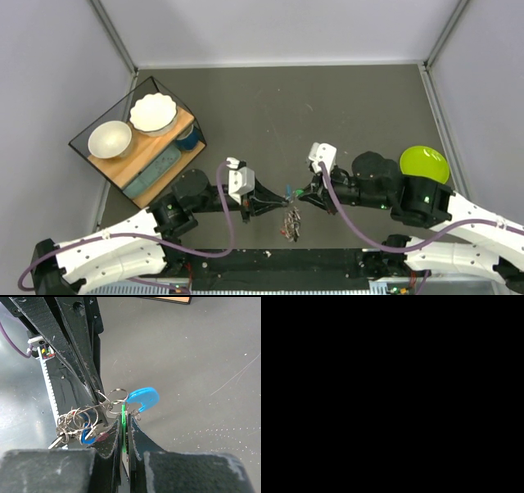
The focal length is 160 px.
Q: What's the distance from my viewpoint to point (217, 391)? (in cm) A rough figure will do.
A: 40cm
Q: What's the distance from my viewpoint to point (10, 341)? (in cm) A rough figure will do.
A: 35cm
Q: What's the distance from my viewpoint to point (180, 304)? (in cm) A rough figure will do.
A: 48cm
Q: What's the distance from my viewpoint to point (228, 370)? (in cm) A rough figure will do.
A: 41cm
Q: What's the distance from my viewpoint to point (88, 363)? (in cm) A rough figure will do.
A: 14cm
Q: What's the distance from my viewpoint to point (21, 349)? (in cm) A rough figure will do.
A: 48cm
